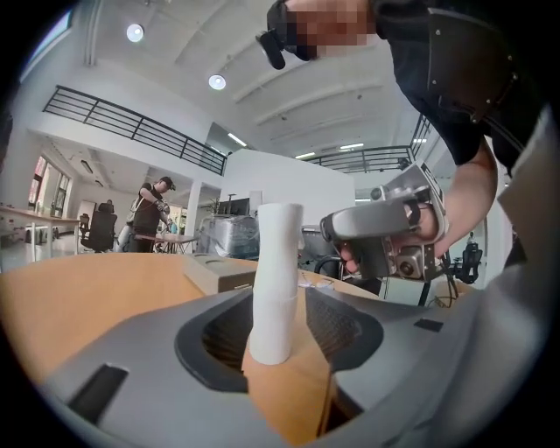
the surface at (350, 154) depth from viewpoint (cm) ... 455.1
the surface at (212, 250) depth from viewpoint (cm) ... 142.7
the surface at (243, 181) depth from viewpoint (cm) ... 420.2
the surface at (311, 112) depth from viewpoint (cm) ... 517.3
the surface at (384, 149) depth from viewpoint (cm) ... 361.1
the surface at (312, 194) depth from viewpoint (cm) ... 291.5
